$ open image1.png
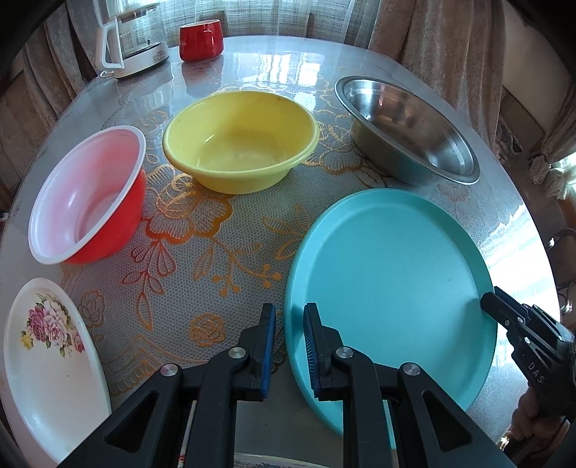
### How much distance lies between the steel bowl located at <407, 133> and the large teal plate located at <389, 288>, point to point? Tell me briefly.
209 mm

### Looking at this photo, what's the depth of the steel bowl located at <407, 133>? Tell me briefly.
Roughly 223 mm.

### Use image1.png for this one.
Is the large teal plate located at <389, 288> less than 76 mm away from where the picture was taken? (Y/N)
N

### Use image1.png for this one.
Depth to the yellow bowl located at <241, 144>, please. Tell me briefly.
Approximately 182 mm.

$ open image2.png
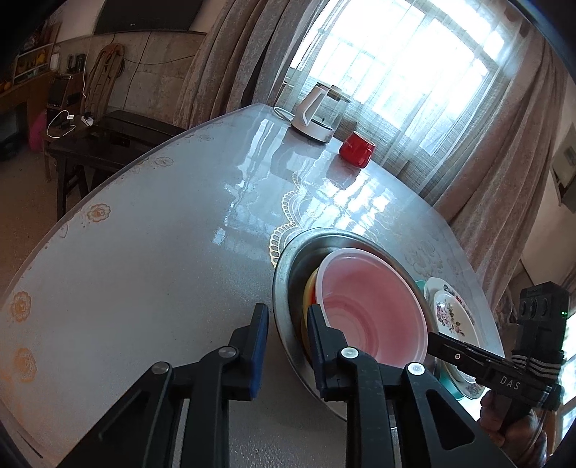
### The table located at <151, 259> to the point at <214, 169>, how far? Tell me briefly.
Straight line: 169 mm.

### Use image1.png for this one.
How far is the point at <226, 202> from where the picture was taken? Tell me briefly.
It's roughly 160 mm from the lens.

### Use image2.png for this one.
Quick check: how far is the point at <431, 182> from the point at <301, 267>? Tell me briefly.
Looks like 1256 mm.

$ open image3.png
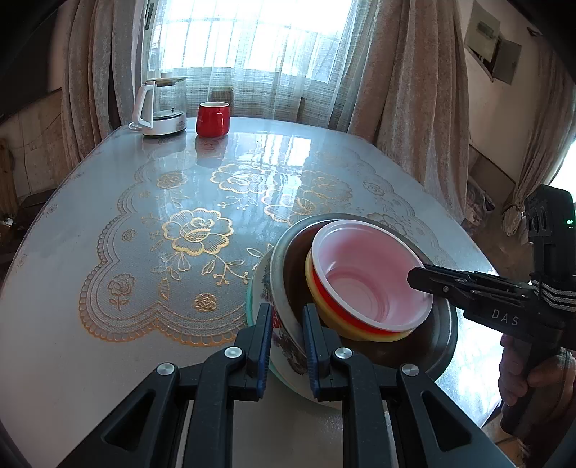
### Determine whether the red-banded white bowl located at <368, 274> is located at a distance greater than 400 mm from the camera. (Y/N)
N

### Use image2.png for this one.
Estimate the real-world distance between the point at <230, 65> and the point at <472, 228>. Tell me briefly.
I'd say 1464 mm.

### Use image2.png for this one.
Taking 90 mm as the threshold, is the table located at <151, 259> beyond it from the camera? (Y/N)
Y

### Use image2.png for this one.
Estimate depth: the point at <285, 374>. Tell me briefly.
Somewhere near 148 mm.

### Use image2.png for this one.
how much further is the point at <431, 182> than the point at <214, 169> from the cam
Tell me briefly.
by 748 mm

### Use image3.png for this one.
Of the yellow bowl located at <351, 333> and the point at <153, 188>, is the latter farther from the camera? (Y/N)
Y

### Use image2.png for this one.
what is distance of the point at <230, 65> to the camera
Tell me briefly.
753 mm from the camera.

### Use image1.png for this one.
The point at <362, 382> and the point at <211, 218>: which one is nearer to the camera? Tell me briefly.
Looks like the point at <362, 382>.

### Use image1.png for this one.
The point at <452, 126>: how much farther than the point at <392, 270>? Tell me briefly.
Something like 29 mm.

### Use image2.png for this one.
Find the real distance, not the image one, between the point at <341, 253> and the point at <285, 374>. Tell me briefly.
Roughly 103 mm.

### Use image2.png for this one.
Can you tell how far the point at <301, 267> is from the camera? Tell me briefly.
The point at <301, 267> sits about 165 mm away.

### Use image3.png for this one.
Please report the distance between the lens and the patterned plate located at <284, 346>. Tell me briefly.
Roughly 144 mm.

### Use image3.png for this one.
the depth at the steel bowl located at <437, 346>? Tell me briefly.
It's roughly 143 mm from the lens.

